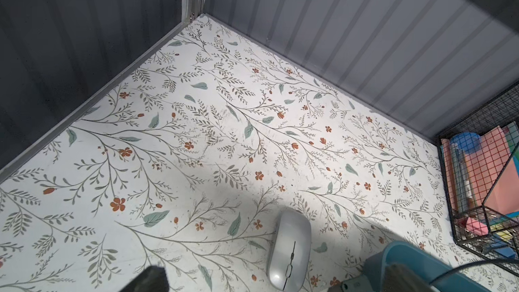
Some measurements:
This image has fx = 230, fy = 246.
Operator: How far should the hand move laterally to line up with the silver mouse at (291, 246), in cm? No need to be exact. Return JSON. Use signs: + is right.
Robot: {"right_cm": 3}
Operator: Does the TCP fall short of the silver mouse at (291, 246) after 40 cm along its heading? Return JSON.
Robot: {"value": false}
